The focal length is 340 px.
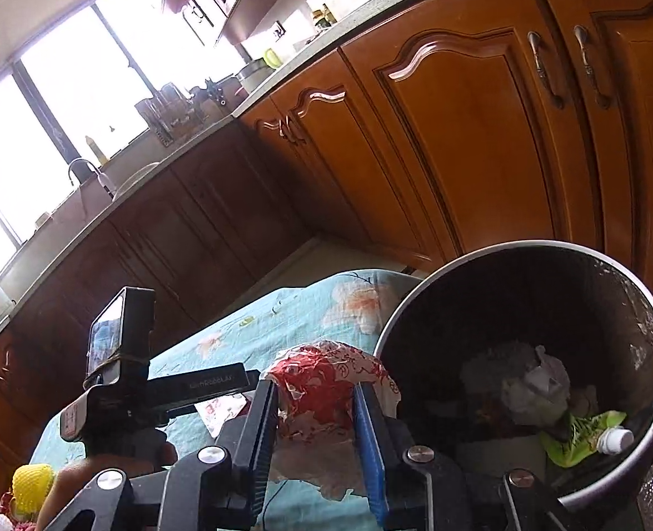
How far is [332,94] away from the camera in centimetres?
76.9

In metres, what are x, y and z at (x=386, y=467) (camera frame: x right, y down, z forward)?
(0.014, 0.045, 0.066)

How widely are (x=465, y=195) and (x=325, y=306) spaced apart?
0.461 m

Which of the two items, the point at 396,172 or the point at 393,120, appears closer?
the point at 393,120

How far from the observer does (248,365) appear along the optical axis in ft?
1.173

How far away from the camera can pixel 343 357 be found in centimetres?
11.5

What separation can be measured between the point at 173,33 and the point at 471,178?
200.4cm

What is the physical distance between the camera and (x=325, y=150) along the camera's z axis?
99.0 centimetres

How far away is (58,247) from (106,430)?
6.194 ft

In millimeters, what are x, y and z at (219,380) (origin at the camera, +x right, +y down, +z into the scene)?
(-75, 79, 220)

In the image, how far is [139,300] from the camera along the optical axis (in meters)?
0.233

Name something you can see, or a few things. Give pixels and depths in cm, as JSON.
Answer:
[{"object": "green pouch", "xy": [583, 429], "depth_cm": 16.9}]

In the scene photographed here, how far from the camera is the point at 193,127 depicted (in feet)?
5.051

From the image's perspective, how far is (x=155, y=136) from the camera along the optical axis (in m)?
1.547

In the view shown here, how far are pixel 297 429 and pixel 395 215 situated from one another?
0.880 m

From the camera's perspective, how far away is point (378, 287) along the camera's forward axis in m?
0.362

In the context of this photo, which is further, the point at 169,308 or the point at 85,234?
the point at 169,308

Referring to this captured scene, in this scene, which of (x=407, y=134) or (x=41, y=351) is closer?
(x=407, y=134)
